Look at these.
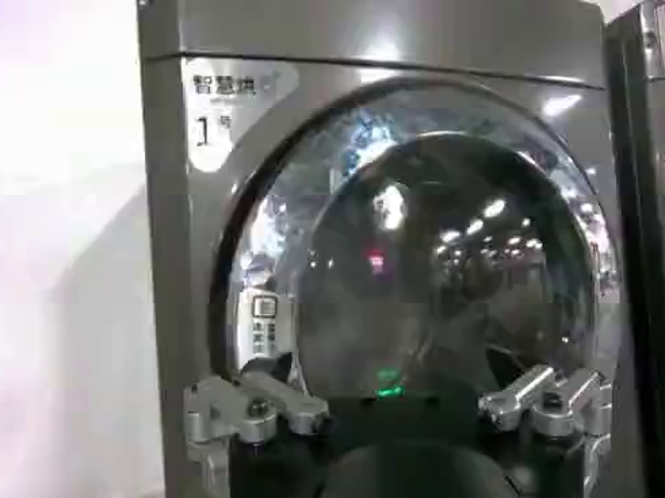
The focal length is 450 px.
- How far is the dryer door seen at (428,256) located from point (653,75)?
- 495mm.
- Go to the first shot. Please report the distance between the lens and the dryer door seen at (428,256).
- 573mm.
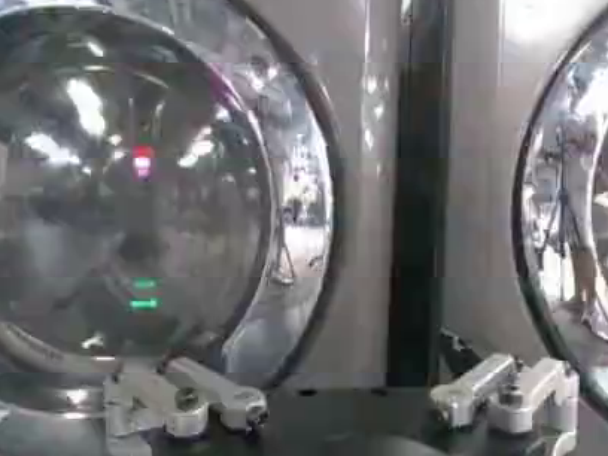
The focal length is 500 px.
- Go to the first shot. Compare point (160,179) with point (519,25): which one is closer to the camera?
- Point (160,179).
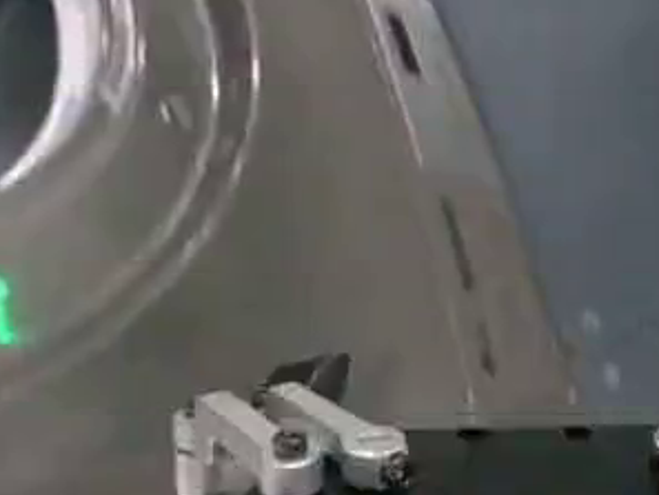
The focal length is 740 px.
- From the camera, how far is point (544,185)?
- 651mm.
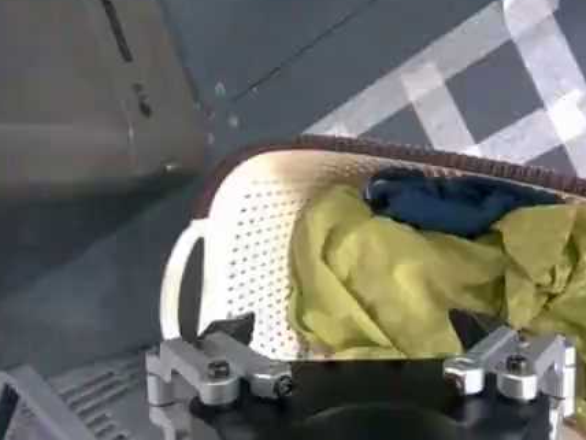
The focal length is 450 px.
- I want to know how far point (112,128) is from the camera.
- 504mm.
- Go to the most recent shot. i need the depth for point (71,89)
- 478mm.
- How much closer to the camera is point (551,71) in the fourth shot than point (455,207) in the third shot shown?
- 202mm.
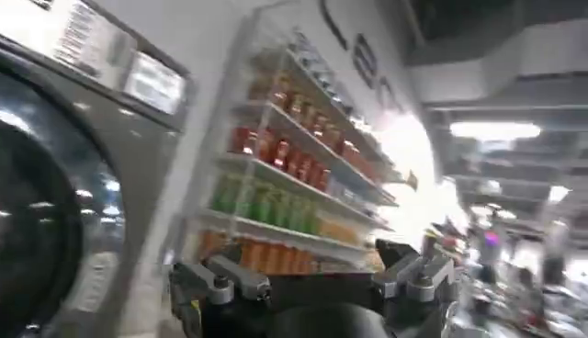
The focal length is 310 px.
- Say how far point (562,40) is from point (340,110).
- 3227mm.
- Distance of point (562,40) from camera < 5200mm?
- Yes.
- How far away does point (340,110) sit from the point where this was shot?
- 2184mm.
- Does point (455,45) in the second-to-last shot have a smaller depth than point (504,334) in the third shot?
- Yes.
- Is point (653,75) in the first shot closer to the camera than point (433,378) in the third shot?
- No.
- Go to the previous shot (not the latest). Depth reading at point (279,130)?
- 579mm.
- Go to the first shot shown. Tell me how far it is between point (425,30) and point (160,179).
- 366mm.
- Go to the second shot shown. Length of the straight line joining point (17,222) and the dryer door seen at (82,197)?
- 87mm.
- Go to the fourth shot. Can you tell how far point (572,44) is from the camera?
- 408mm.
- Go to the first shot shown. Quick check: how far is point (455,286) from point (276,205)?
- 262mm.
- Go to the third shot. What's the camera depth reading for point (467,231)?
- 619mm.
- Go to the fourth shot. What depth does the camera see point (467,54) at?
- 457mm.
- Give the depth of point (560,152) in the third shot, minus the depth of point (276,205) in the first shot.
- 160mm.
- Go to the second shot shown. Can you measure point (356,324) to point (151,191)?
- 287mm.
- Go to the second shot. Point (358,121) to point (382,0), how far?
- 141mm.
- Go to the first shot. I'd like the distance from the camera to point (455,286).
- 581mm.
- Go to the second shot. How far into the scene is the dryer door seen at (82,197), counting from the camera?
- 584mm.
